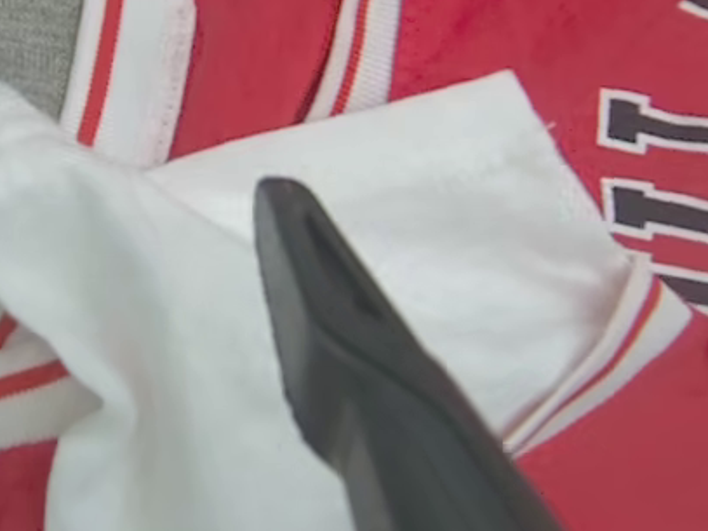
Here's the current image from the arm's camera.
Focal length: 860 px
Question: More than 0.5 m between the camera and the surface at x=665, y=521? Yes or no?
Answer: no

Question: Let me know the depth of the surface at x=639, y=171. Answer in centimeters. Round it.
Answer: 21 cm

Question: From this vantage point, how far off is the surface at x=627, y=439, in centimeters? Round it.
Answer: 20 cm

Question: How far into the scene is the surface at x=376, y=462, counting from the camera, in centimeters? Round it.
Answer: 8 cm

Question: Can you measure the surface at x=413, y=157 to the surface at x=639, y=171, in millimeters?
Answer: 64 mm

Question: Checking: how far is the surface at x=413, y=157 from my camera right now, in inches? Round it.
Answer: 7 in

